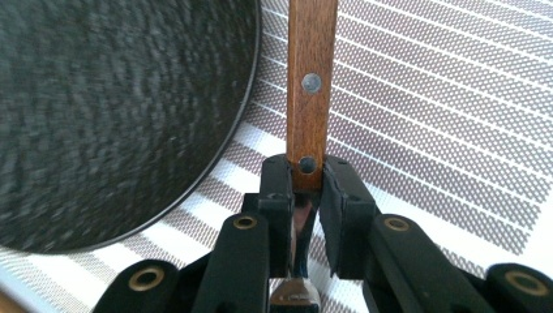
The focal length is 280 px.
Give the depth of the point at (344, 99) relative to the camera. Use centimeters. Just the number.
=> 15.1
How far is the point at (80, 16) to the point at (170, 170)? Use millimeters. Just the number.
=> 123
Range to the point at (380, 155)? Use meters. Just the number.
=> 0.143
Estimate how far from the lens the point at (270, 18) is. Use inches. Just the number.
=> 6.5
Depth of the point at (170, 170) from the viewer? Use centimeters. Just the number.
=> 14.2
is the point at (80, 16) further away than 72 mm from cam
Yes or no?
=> Yes
